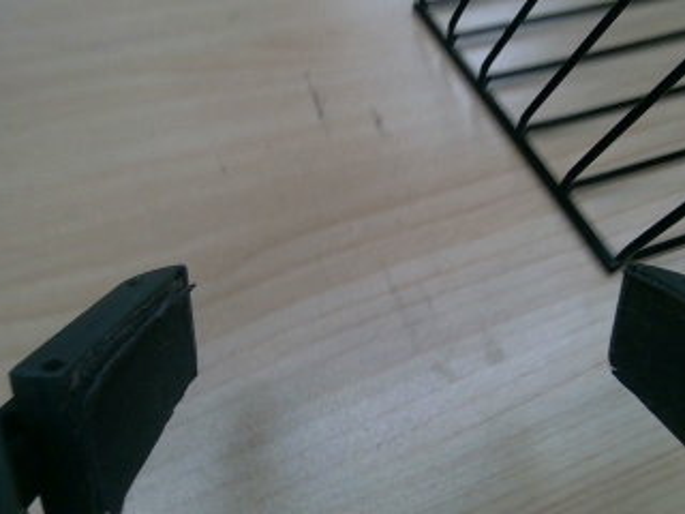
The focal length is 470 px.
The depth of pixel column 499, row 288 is 0.150 meters.
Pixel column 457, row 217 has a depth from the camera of 0.164 meters.
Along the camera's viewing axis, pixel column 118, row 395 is 0.067 meters out.
